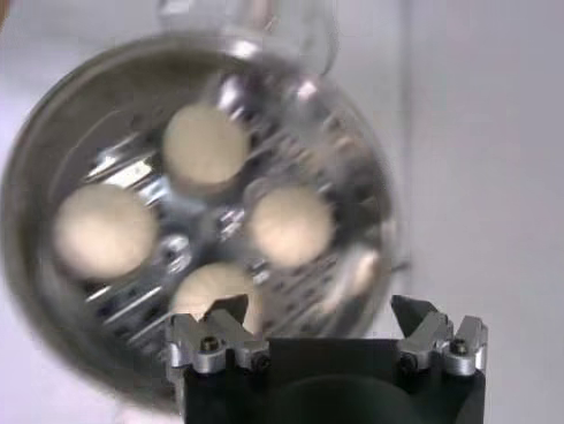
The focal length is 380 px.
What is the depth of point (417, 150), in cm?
62.3
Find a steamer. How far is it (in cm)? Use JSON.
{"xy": [24, 231], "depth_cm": 26.6}
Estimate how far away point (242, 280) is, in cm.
33.3
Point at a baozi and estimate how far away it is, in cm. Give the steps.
Position in the image: (205, 143)
Edge pixels: (167, 126), (238, 170)
Span in pixels = √((238 - 167)² + (170 - 126)²) = 84 px
Physical span ≈ 7.6 cm
Distance from the camera = focal length · physical span / span in pixels = 380 · 7.6 / 84 = 34.4 cm
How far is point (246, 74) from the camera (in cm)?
36.7
